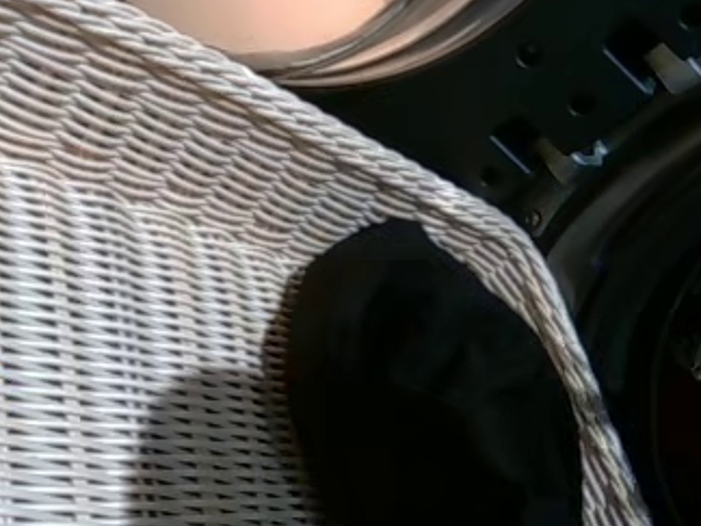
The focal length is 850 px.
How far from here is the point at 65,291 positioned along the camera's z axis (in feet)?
0.926

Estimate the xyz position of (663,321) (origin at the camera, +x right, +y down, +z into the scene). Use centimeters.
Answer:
(16.8, 3.2, 48.2)

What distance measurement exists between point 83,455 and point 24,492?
0.025 meters

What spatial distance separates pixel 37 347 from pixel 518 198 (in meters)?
0.267

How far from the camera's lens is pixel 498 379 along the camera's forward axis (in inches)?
13.10

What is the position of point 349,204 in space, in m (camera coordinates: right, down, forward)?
(-0.001, -0.026, 0.388)

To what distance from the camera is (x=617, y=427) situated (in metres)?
0.483

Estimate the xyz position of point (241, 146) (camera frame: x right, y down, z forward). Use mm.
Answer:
(-44, -46, 336)

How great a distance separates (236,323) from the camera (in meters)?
0.343

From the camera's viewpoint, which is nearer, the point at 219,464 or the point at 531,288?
the point at 219,464

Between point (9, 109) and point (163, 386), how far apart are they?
0.361 ft

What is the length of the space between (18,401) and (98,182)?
0.328ft

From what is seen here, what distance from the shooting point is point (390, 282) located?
1.088 ft

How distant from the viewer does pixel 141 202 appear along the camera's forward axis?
0.332 meters

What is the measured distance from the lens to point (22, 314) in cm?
26.5

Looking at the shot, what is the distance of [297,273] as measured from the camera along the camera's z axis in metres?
0.388

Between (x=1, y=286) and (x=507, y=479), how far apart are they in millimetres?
193

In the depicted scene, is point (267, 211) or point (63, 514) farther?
point (267, 211)

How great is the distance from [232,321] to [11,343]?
104 millimetres

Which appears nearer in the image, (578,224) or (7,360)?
(7,360)

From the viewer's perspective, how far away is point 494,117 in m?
0.411
